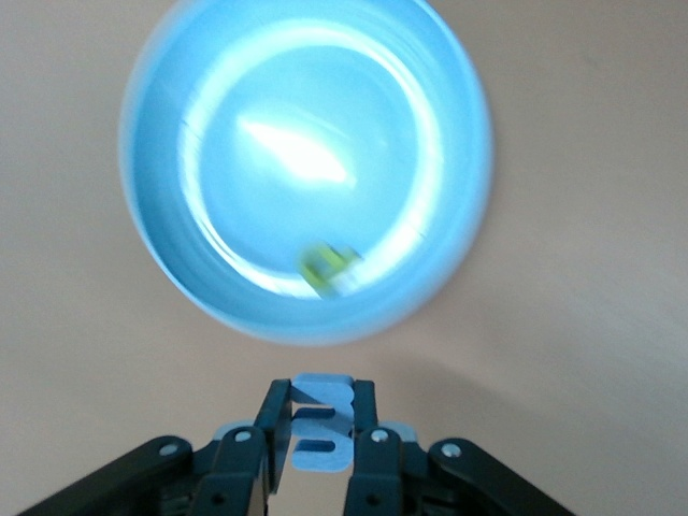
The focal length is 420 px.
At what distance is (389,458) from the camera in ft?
0.352

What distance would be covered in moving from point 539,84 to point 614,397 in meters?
0.175

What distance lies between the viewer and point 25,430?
0.985 ft

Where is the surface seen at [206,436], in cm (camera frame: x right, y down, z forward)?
(-9.3, 11.6, 27.5)

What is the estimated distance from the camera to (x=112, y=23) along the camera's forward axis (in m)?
0.259

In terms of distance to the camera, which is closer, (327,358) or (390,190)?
(390,190)

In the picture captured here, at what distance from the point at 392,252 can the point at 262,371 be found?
0.369 feet

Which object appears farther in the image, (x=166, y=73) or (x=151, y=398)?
(x=151, y=398)

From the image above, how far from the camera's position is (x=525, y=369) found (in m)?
0.235

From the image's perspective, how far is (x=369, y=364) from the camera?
25.0 centimetres

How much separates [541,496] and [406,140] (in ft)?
0.596

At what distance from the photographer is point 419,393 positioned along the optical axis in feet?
0.809

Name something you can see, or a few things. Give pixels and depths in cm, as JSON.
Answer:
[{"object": "small blue letter", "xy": [320, 448], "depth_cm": 14.6}, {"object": "blue plate", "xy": [214, 128], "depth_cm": 24.7}, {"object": "green letter", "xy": [332, 267], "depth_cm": 24.0}]

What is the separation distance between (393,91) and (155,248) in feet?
0.527

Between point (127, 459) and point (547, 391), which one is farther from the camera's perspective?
point (547, 391)

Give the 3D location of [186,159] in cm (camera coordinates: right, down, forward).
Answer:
(-9.7, -6.2, 25.0)

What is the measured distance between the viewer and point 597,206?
22.0cm

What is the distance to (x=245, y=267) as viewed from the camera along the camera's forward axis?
25.1 centimetres
